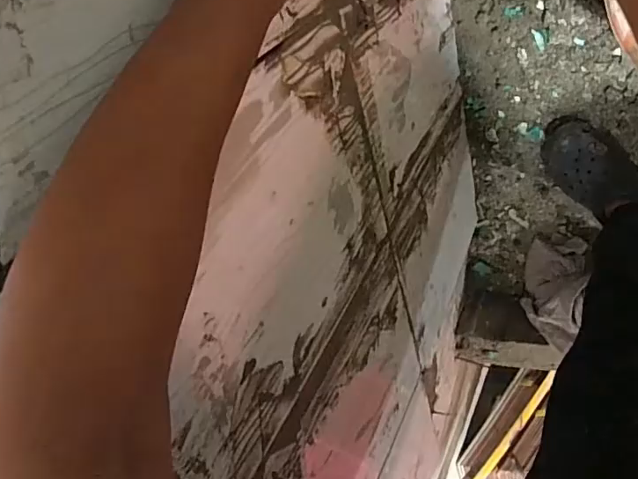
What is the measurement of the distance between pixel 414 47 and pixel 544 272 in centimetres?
50.0

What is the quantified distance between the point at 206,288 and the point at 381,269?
10.99 inches

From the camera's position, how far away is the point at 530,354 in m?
0.94

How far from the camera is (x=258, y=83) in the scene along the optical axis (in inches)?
14.35

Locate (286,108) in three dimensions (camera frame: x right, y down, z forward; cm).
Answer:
(-2.5, -9.6, 39.7)

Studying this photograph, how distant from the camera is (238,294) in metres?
0.37

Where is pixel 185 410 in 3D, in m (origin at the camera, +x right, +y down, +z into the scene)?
(-0.086, 0.110, 0.328)

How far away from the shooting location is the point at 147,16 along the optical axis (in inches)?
10.40

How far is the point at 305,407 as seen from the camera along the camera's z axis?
0.46 metres

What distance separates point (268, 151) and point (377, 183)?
0.646 feet

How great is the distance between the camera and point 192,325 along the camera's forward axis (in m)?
0.33

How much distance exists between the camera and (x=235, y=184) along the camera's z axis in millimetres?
356

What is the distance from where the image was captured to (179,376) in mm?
324

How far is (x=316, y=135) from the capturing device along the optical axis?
439 millimetres

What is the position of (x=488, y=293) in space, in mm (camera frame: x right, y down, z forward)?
(336, 113, 1050)

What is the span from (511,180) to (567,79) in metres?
0.21
